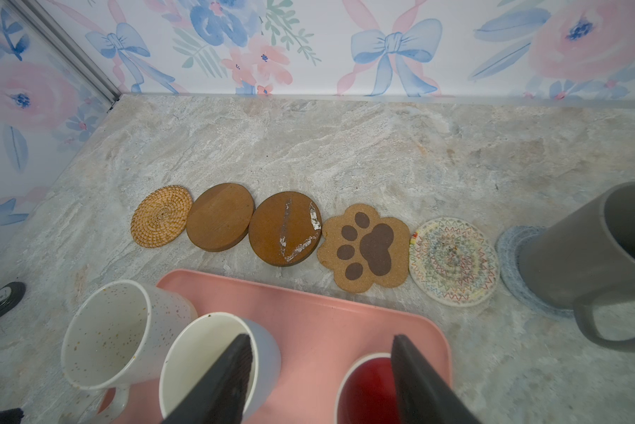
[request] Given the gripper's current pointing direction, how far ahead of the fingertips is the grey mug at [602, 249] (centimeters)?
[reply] Roughly 9.5 centimetres
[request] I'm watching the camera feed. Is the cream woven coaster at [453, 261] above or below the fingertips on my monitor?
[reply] Above
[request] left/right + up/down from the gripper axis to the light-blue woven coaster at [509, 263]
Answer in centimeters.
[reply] Right by 22.7 centimetres and down by 9.5 centimetres
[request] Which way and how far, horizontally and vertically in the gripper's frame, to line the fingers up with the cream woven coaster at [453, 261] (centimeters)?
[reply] Right by 16.4 centimetres and down by 10.0 centimetres
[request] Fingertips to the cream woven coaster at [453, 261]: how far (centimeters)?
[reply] Roughly 26.5 centimetres
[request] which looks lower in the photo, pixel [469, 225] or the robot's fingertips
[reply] The robot's fingertips
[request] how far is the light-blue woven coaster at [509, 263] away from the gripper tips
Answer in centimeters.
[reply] Roughly 30.1 centimetres
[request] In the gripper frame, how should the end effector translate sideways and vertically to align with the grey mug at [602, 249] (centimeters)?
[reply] Right by 22.0 centimetres and down by 2.1 centimetres
